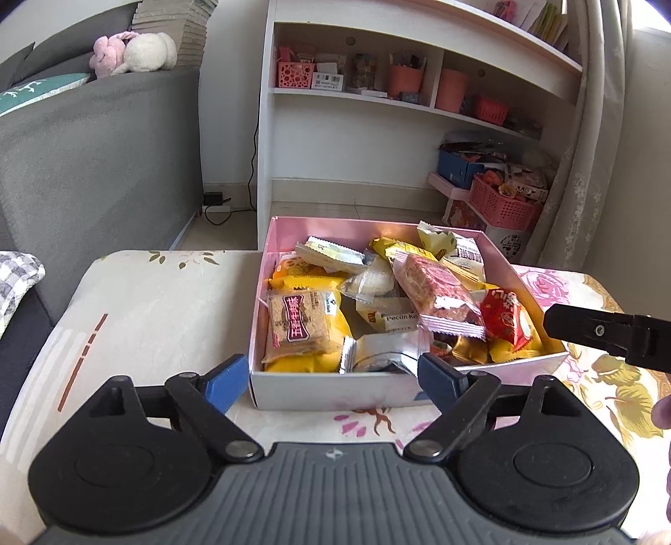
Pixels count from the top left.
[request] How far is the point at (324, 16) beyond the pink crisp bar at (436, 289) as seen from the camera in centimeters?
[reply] 27.2 centimetres
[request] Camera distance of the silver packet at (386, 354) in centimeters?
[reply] 18.8 centimetres
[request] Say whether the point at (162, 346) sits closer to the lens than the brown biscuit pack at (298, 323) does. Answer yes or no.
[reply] No
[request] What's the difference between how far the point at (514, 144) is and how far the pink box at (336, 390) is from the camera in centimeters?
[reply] 74.9 centimetres
